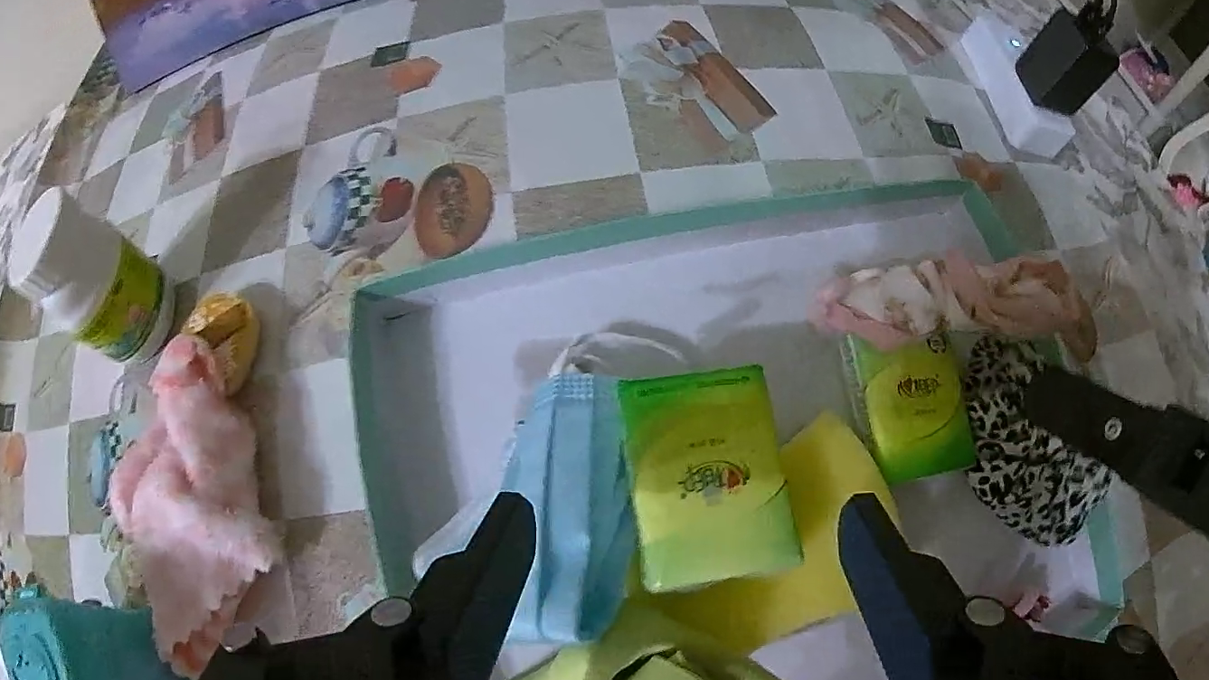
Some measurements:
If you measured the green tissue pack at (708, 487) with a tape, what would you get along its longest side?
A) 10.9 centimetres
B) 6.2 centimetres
B)
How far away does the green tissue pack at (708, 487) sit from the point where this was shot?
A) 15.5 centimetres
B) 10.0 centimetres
A)
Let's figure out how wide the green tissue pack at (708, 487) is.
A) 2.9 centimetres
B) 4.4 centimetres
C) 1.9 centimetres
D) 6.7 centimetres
B)
